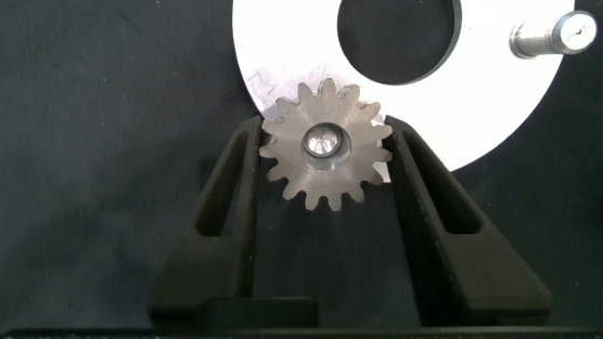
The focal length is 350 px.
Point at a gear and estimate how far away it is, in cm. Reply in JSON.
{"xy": [325, 151], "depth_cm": 11.8}
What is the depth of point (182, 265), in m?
0.07
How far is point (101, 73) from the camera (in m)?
0.16
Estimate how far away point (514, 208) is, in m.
0.17
